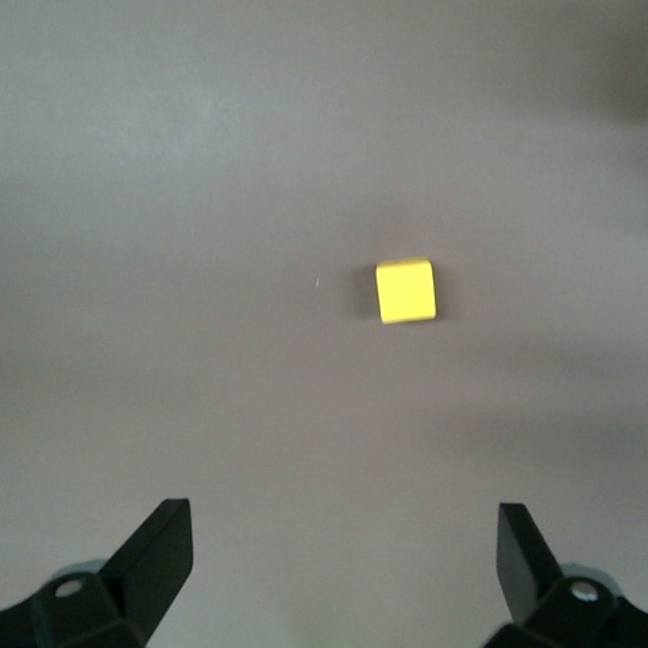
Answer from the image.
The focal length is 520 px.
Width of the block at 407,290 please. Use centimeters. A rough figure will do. Roughly 5 cm.
